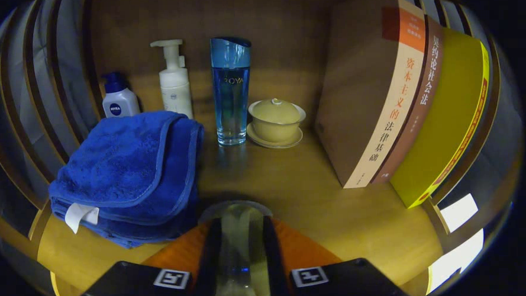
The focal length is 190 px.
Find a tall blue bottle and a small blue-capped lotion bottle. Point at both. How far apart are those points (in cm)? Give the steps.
Tall blue bottle: pixel (230, 90), depth ≈ 25.8 cm
Small blue-capped lotion bottle: pixel (119, 96), depth ≈ 27.1 cm
Offset across the image ≈ 19.0 cm
Depth offset = 27.1 - 25.8 = 1.3 cm
Total distance = sqrt(offset across the image^2 + depth offset^2) = sqrt(19.0^2 + 1.3^2) = 19.0 cm
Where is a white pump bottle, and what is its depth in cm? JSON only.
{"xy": [174, 81], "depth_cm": 27.1}
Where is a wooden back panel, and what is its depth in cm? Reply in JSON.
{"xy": [234, 2], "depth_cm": 21.9}
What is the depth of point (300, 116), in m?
0.281
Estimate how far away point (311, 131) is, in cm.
35.8
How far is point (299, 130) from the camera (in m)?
0.320
